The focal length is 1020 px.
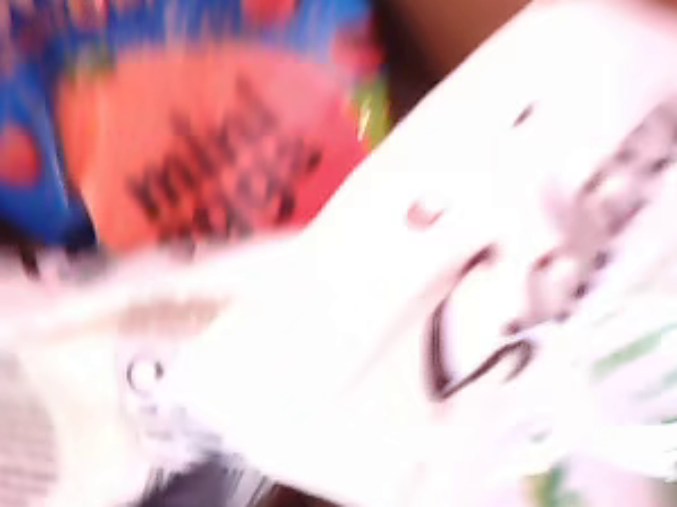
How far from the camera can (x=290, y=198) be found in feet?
0.677

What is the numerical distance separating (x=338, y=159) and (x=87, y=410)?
68mm

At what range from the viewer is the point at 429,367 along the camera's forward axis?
0.564 feet

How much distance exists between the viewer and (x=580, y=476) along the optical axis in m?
0.178

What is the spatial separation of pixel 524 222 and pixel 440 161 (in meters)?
0.019

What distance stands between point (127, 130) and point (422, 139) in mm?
60

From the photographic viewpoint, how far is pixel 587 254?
0.572 ft

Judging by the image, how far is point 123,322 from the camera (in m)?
0.189

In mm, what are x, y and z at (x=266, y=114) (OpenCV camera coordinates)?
(-14, -28, 208)

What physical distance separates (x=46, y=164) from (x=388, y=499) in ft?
0.311

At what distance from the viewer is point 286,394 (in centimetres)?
16.9

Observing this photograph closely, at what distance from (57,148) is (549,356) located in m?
0.104

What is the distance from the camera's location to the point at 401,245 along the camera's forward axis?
17.6 centimetres

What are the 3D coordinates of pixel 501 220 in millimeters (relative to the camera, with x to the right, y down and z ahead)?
(28, -6, 176)

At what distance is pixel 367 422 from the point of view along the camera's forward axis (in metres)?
0.170

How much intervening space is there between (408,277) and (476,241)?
0.014 meters

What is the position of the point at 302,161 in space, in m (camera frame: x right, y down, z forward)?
(-0.007, -0.019, 0.208)

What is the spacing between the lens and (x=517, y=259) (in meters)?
0.174
